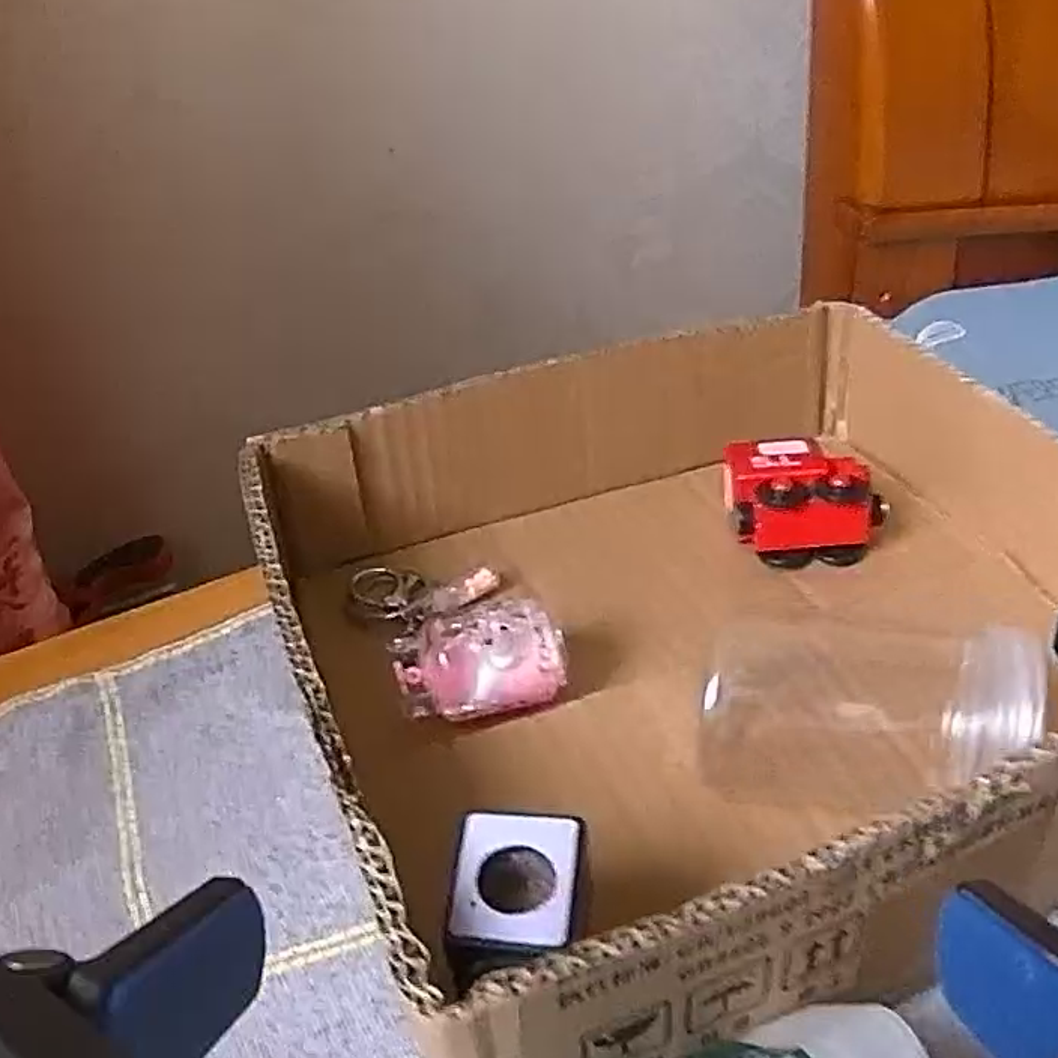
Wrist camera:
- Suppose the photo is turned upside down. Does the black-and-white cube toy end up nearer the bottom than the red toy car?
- No
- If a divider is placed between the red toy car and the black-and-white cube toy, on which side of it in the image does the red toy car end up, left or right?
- Right
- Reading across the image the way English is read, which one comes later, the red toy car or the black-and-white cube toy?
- The red toy car
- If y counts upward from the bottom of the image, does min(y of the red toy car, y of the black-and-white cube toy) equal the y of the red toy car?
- No
